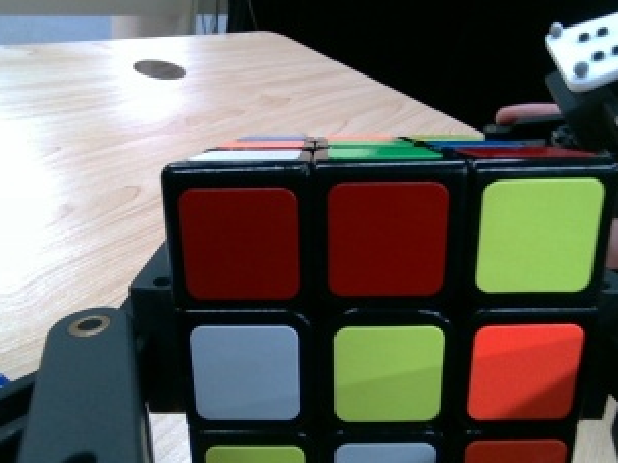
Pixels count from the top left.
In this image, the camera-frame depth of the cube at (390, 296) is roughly 6.7 cm.
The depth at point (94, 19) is 156.0 cm.
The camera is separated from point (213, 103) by 40.3 cm.
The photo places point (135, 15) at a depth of 164.5 cm.
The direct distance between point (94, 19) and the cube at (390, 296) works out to 184.7 cm.
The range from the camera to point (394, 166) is 6.2 cm.
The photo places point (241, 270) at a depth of 6.6 cm.
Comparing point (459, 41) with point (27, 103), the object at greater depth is point (459, 41).
